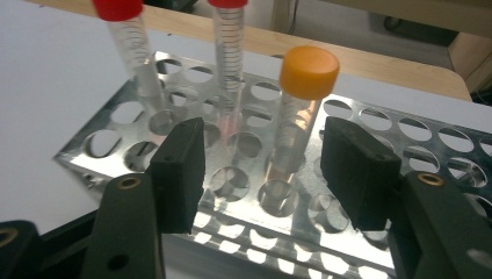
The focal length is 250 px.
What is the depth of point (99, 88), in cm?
26.2
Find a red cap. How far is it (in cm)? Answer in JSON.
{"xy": [118, 14], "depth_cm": 11.1}
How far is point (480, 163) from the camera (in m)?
0.14
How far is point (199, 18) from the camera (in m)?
0.41
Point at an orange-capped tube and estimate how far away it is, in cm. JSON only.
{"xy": [310, 70], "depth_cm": 8.6}
